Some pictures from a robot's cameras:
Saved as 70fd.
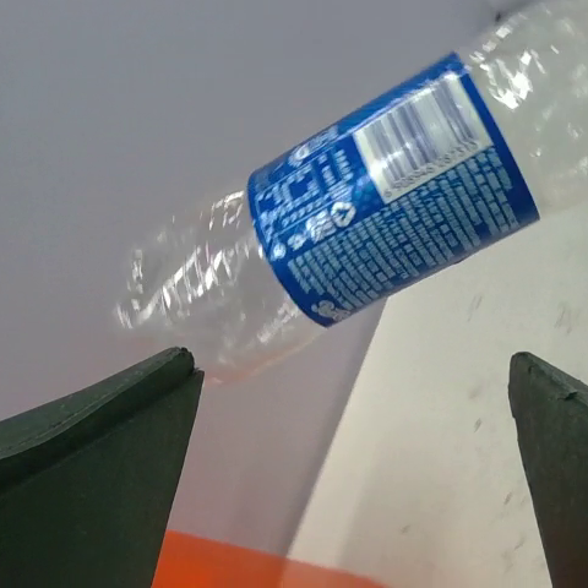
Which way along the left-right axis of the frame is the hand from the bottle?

left

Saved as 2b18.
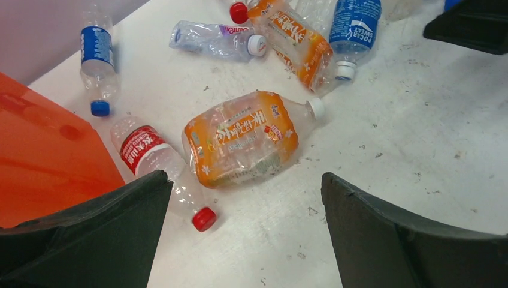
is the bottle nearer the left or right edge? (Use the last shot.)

left

